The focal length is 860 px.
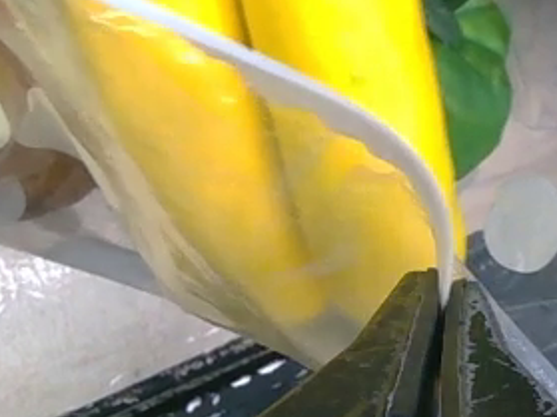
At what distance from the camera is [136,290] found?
1.087 feet

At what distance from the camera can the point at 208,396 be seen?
353 millimetres

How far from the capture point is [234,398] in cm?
35.8

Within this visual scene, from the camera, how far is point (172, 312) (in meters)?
0.340

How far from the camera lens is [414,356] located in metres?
0.105

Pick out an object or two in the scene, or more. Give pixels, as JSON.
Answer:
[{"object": "green pepper", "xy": [470, 54]}]

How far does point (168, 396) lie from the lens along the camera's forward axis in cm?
34.4
